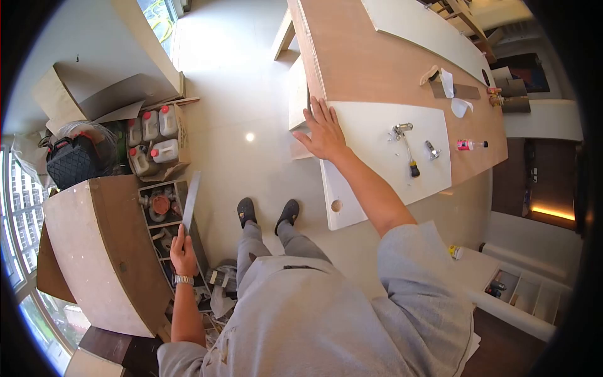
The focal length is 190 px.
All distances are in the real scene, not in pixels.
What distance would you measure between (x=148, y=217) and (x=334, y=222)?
1.06m

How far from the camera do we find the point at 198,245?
1.05m

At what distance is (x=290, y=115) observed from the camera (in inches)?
47.80

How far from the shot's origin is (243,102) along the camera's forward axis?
1.17 meters

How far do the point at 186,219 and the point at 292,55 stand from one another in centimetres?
132.5

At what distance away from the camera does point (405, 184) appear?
594mm

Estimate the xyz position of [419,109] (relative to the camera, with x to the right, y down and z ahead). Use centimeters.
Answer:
(48.6, -31.4, 59.2)

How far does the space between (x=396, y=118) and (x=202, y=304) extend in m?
1.56

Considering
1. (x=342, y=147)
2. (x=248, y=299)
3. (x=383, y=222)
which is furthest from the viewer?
(x=342, y=147)

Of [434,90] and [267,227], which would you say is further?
[267,227]

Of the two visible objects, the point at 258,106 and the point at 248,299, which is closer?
the point at 248,299

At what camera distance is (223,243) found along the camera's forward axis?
1176mm

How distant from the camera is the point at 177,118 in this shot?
89.1 centimetres

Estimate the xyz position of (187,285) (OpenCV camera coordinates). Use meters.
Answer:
(-0.284, 0.254, 0.413)

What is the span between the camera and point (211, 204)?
3.961ft

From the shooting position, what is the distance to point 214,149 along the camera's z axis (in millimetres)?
1176

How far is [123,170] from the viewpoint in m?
0.80

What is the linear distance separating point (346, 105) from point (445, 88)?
0.71m

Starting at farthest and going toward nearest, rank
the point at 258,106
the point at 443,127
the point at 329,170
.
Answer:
the point at 258,106 > the point at 443,127 > the point at 329,170

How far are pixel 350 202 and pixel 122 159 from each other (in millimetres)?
1180

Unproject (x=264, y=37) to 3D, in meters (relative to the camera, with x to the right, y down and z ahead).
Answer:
(-0.231, -1.186, 1.147)

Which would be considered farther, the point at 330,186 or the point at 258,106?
the point at 258,106

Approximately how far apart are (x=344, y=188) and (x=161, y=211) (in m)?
0.98
